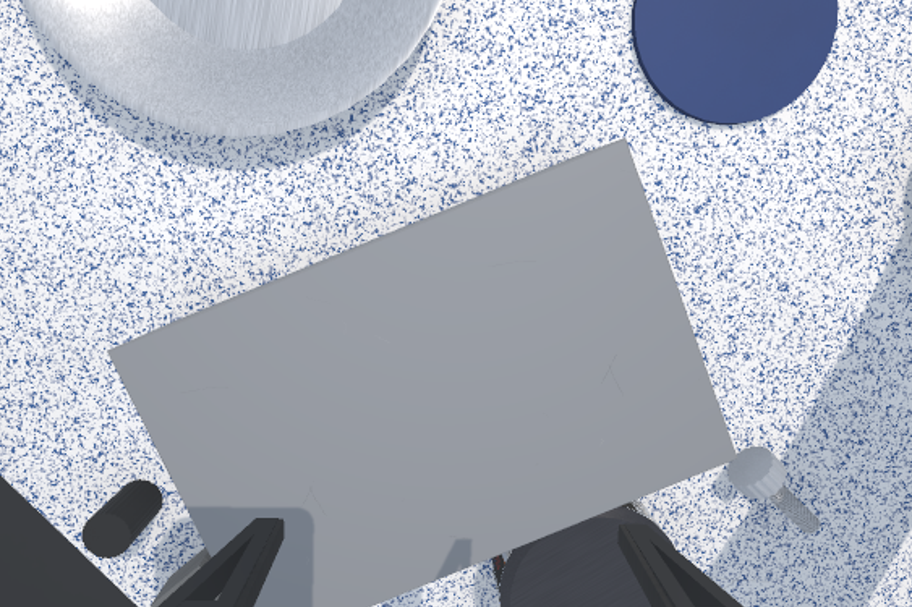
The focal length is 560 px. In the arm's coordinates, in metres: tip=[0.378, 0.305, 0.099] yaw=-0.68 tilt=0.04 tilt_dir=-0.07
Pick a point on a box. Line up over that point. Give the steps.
Box: pixel (434, 392)
Spot straight below the gripper: (435, 393)
Error right in the image ≈ 0.000 m
Error up in the image ≈ 0.000 m
Image right, in the arm's axes = (cos(yaw), sin(yaw)) = (cos(-0.68), sin(-0.68)) = (0.778, -0.629)
Image up, in the arm's axes = (-sin(yaw), cos(yaw)) = (0.629, 0.778)
Move = error right × image right + error up × image up = 0.000 × (0.778, -0.629) + 0.000 × (0.629, 0.778) = (0.000, 0.000) m
Target = tip + move = (0.378, 0.305) + (0.000, 0.000) = (0.378, 0.305) m
Distance to move = √(0.000² + 0.000²) = 0.000 m
Lined up before moving (within 0.02 m)? 0.000 < 0.02, so yes
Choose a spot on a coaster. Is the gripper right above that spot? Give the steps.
Coaster: pixel (734, 15)
Spot straight below the gripper: (435, 393)
Error right in the image ≈ 0.133 m
Error up in the image ≈ 0.158 m
Image right, in the arm's axes = (cos(yaw), sin(yaw)) = (cos(-0.68), sin(-0.68)) = (0.778, -0.629)
Image up, in the arm's axes = (-sin(yaw), cos(yaw)) = (0.629, 0.778)
Move = error right × image right + error up × image up = 0.133 × (0.778, -0.629) + 0.158 × (0.629, 0.778) = (0.203, 0.039) m
Target = tip + move = (0.378, 0.305) + (0.203, 0.039) = (0.581, 0.344) m
Distance to move = √(0.203² + 0.039²) = 0.207 m
Lined up (within 0.02 m)? 0.207 ≥ 0.02, so no
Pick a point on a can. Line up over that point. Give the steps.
Can: pixel (579, 596)
Spot straight below the gripper: (435, 393)
Error right in the image ≈ 0.067 m
Error up in the image ≈ -0.102 m
Image right, in the arm's axes = (cos(yaw), sin(yaw)) = (cos(-0.68), sin(-0.68)) = (0.778, -0.629)
Image up, in the arm's axes = (-sin(yaw), cos(yaw)) = (0.629, 0.778)
Move = error right × image right + error up × image up = 0.067 × (0.778, -0.629) + (-0.102) × (0.629, 0.778) = (-0.012, -0.121) m
Target = tip + move = (0.378, 0.305) + (-0.012, -0.121) = (0.366, 0.184) m
Distance to move = √((-0.012)² + (-0.121)²) = 0.122 m
Lined up before moving (within 0.02 m)? 0.122 ≥ 0.02, so no
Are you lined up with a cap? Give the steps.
Cap: pixel (122, 518)
Spot straight below the gripper: (435, 393)
Error right in the image ≈ -0.134 m
Error up in the image ≈ -0.067 m
Image right, in the arm's axes = (cos(yaw), sin(yaw)) = (cos(-0.68), sin(-0.68)) = (0.778, -0.629)
Image up, in the arm's axes = (-sin(yaw), cos(yaw)) = (0.629, 0.778)
Move = error right × image right + error up × image up = -0.134 × (0.778, -0.629) + (-0.067) × (0.629, 0.778) = (-0.146, 0.032) m
Target = tip + move = (0.378, 0.305) + (-0.146, 0.032) = (0.232, 0.337) m
Distance to move = √((-0.146)² + 0.032²) = 0.149 m
Lined up (within 0.02 m)? 0.149 ≥ 0.02, so no
